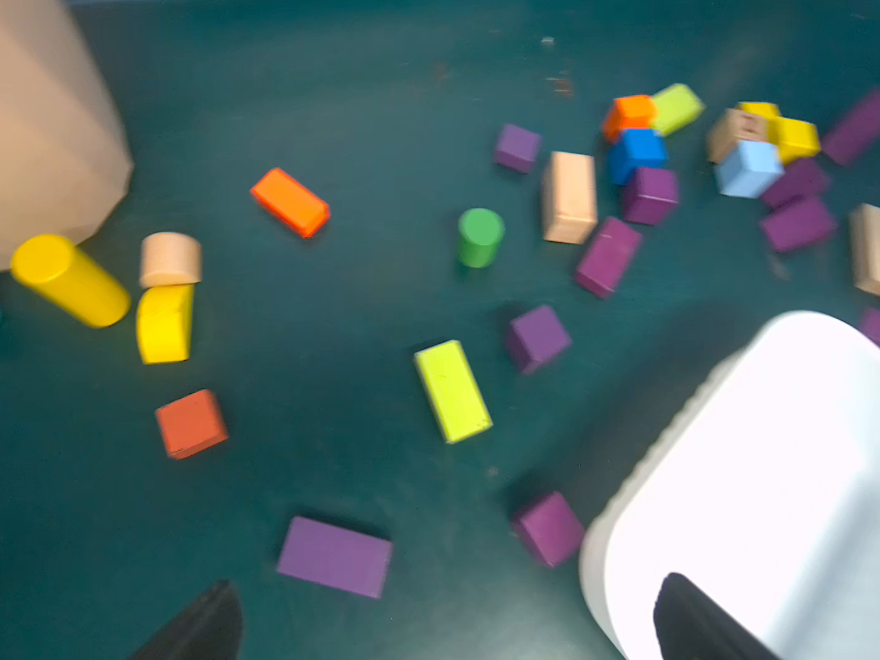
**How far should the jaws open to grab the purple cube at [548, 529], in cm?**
3.4 centimeters

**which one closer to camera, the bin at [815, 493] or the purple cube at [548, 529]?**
The purple cube

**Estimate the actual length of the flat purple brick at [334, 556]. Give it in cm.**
6.1 centimeters

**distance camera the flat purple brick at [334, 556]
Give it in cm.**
24.2 centimeters

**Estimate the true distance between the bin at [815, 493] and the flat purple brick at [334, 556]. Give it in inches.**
13.1 inches

